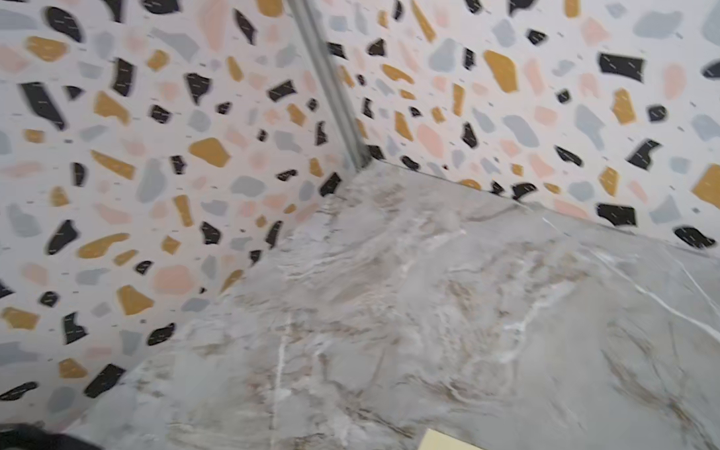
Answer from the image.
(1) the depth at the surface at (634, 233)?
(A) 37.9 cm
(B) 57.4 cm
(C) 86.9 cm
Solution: B
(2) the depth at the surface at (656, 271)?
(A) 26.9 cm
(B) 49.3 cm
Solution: B
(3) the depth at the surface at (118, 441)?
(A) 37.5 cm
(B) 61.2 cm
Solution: B
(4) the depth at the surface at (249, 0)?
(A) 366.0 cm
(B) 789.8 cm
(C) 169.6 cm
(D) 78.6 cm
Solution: D
